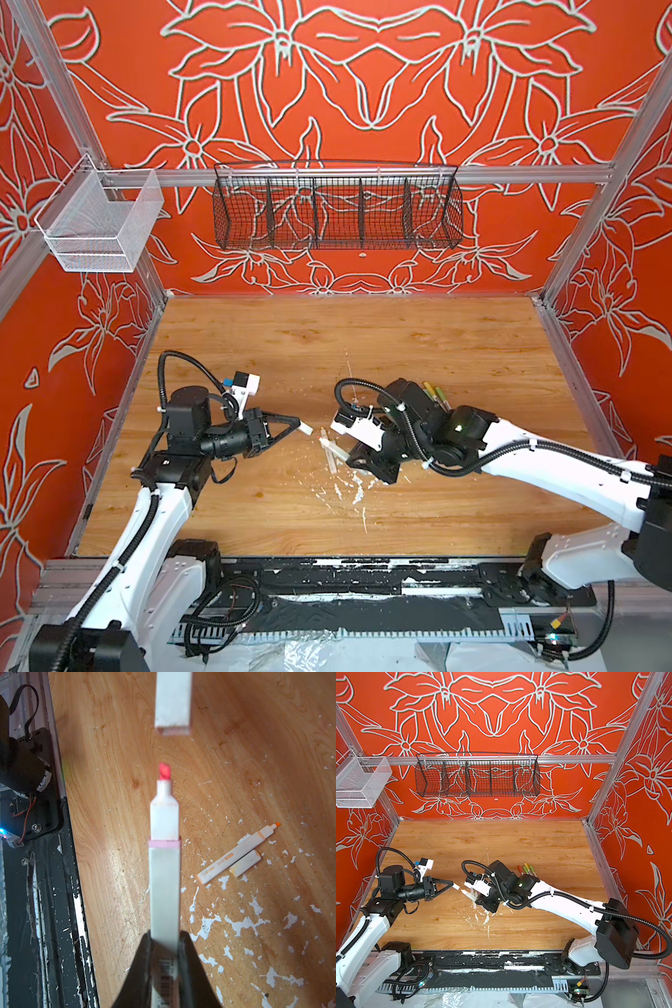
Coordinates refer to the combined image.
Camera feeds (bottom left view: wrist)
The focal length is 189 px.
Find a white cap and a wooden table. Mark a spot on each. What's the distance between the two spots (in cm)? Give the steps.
White cap: at (173, 703), depth ≈ 6.7 cm
Wooden table: at (281, 745), depth ≈ 26.8 cm
Gap in the image plane ≈ 17.9 cm
Depth gap = 26.8 - 6.7 = 20.1 cm
Straight-line distance = √(gap in the image plane² + depth gap²) = √(17.9² + 20.1²) = 26.9 cm
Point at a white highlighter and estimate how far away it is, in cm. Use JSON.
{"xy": [163, 876], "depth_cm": 7.7}
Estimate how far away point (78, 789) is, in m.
0.31
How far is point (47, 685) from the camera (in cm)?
39.6
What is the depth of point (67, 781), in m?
0.32
